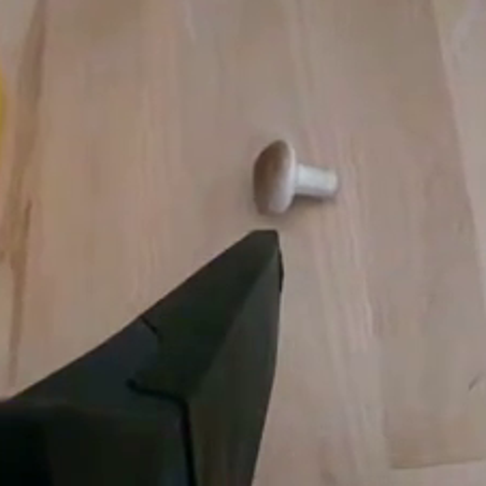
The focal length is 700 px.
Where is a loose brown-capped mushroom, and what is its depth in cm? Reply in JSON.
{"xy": [284, 177], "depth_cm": 27.9}
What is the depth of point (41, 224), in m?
0.293
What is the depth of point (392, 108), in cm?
32.1
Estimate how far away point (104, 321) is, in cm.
27.7
